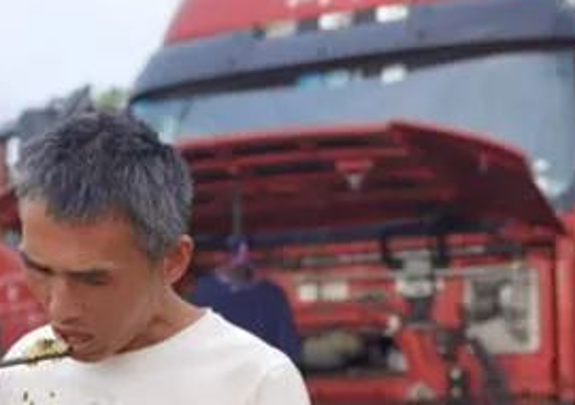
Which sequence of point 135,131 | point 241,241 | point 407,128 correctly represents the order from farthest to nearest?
1. point 241,241
2. point 407,128
3. point 135,131

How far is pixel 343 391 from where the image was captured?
4582mm

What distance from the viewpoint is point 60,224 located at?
1.78 metres

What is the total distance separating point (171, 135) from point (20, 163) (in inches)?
131

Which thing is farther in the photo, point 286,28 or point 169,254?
point 286,28

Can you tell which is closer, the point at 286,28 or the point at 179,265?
the point at 179,265

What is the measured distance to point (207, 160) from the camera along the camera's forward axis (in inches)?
174

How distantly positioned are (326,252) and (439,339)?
60 cm

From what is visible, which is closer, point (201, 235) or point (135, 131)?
point (135, 131)

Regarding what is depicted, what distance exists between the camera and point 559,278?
4447mm

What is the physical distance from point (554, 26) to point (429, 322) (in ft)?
4.05

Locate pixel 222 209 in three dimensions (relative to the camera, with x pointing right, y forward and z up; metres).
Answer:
(-0.25, 4.87, -0.03)

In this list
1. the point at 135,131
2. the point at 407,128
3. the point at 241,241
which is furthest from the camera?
the point at 241,241

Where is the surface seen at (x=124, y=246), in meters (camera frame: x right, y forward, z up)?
(-0.23, 1.79, -0.06)

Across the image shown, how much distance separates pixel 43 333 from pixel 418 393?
2.66 m

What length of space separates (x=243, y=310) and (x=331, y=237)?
0.58m

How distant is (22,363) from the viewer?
1894 mm

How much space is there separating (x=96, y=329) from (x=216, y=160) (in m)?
2.62

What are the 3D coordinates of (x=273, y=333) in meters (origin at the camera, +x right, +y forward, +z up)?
(-0.05, 4.43, -0.47)

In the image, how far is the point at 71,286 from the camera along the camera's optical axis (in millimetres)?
1786

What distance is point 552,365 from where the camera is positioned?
14.6 ft

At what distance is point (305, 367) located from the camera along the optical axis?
15.5ft

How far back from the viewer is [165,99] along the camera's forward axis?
5.41 m
